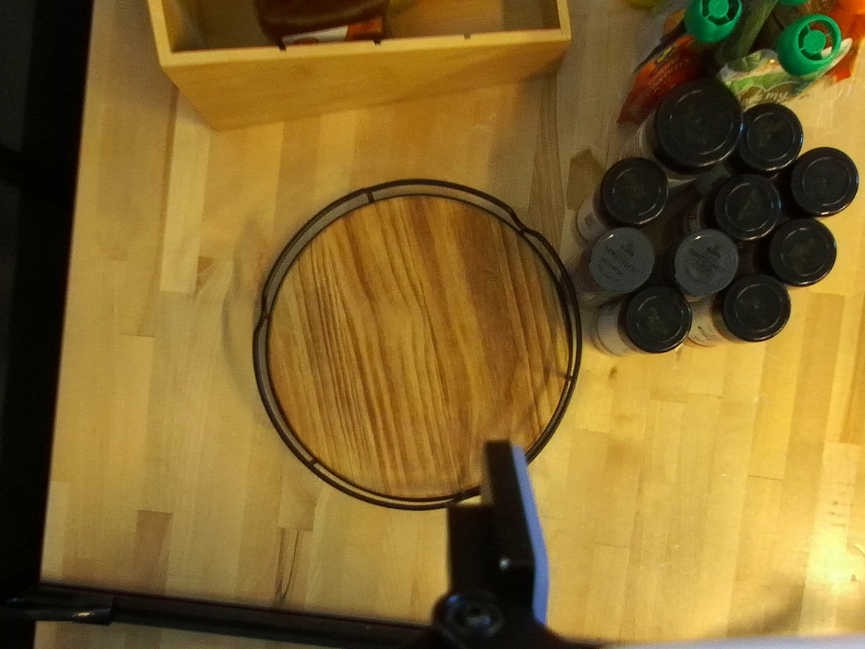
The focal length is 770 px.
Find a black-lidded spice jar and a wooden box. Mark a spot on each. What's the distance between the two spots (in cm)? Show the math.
Black-lidded spice jar: pixel (645, 320), depth ≈ 49.9 cm
Wooden box: pixel (462, 45), depth ≈ 51.6 cm
Gap in the image plane ≈ 21.9 cm
Depth gap = 51.6 − 49.9 = 1.7 cm
Straight-line distance = √(gap in the image plane² + depth gap²) = √(21.9² + 1.7²) = 22.0 cm
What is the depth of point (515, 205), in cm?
60.5
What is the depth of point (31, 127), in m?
0.81
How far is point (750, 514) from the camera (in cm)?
61.4
